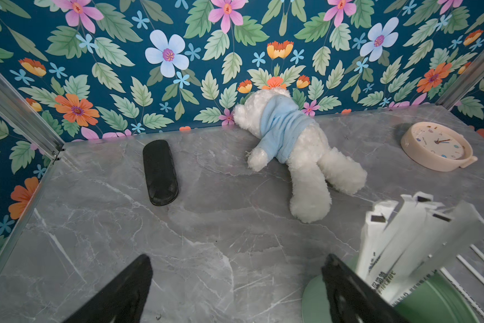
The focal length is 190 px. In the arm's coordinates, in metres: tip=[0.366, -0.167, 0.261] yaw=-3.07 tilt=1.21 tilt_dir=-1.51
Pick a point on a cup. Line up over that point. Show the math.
Cup: pixel (437, 295)
Going straight down, the gripper lands at: (236, 312)
Gap right in the picture ≈ 0.185 m
Gap up in the picture ≈ 0.000 m
Picture right, in the arm's axes = (cos(yaw), sin(yaw)) = (cos(-3.07), sin(-3.07)) = (-0.997, -0.072)
Picture up, in the arm's axes = (-sin(yaw), cos(yaw)) = (0.072, -0.997)
Move = gap right × picture right + gap up × picture up = 0.185 × (-0.997, -0.072) + 0.000 × (0.072, -0.997) = (-0.184, -0.013) m
Goal = tip + move = (0.366, -0.167) + (-0.184, -0.013) = (0.182, -0.180) m
Length of the move = √((-0.184)² + (-0.013)²) = 0.184 m
Lined up already (within 0.02 m)? 0.184 ≥ 0.02, so no
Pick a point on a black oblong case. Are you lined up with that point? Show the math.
Black oblong case: pixel (159, 172)
Going straight down, the gripper lands at: (236, 312)
Gap right in the picture ≈ -0.164 m
Gap up in the picture ≈ 0.216 m
Picture right, in the arm's axes = (cos(yaw), sin(yaw)) = (cos(-3.07), sin(-3.07)) = (-0.997, -0.072)
Picture up, in the arm's axes = (-sin(yaw), cos(yaw)) = (0.072, -0.997)
Move = gap right × picture right + gap up × picture up = -0.164 × (-0.997, -0.072) + 0.216 × (0.072, -0.997) = (0.179, -0.204) m
Goal = tip + move = (0.366, -0.167) + (0.179, -0.204) = (0.545, -0.371) m
Length of the move = √(0.179² + (-0.204)²) = 0.271 m
Lined up (within 0.02 m)? 0.271 ≥ 0.02, so no
